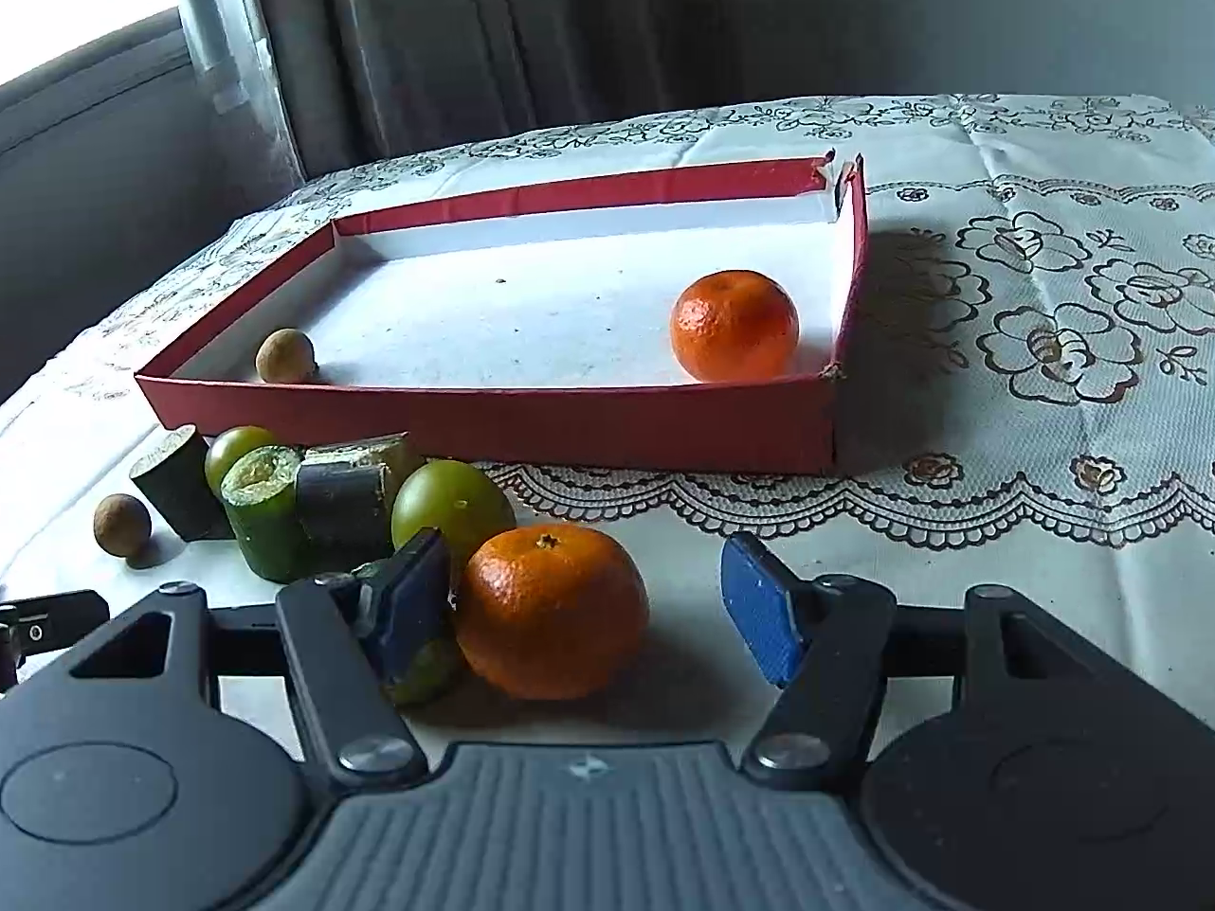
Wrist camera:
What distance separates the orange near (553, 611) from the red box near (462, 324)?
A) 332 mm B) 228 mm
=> B
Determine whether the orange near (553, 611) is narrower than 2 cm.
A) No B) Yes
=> A
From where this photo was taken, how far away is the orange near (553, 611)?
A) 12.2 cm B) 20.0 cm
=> A
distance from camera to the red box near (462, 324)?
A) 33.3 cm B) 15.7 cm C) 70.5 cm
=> A
